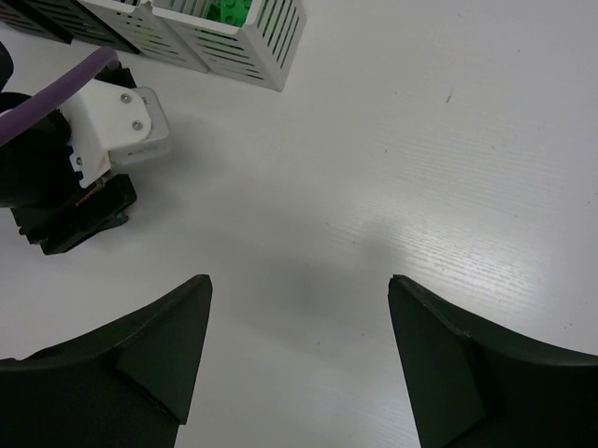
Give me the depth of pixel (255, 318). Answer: About 34.5 centimeters
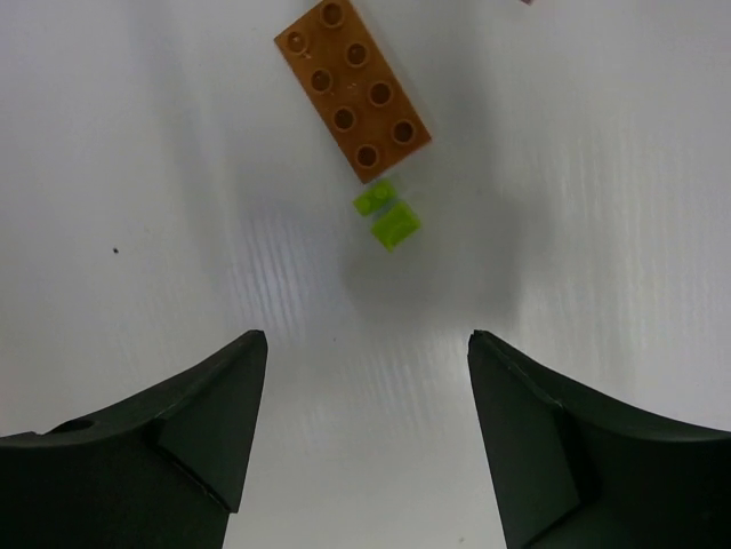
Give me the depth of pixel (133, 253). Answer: About 20.3 centimeters
